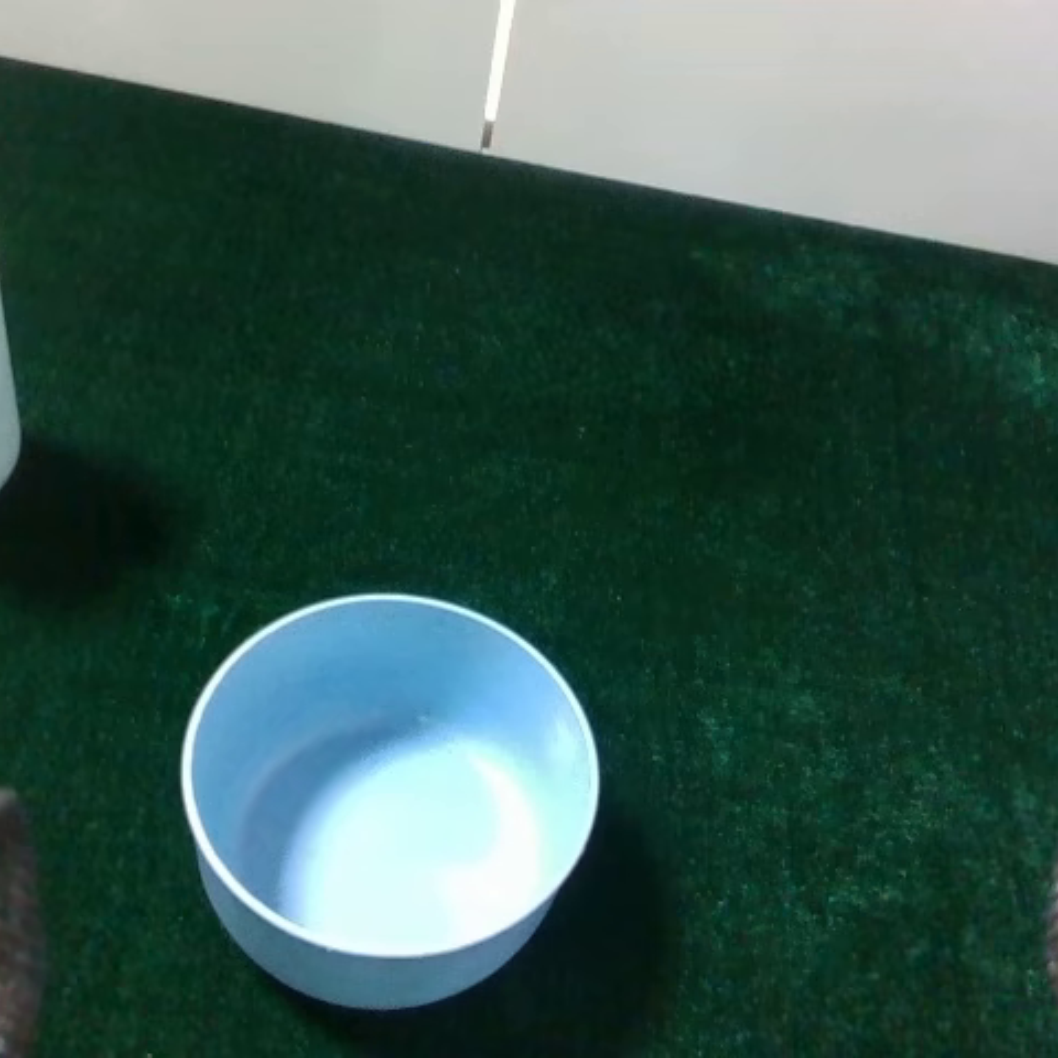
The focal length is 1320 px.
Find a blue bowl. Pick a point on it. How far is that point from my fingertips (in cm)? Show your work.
Where the fingertips would meet: at (547, 878), depth ≈ 12.0 cm
Blue bowl: at (393, 794), depth ≈ 42.0 cm
Ahead = object depth - fingertip depth = 42.0 - 12.0 = 30.0 cm
Right of the fingertips ≈ -3.7 cm
Down from the fingertips ≈ 5.0 cm
Straight-line distance = √(ahead² + right² + down²) = √(30.0² + (-3.7)² + 5.0²) = 30.6 cm
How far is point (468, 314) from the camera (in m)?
0.583
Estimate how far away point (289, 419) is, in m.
0.527
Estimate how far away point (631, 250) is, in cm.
62.9
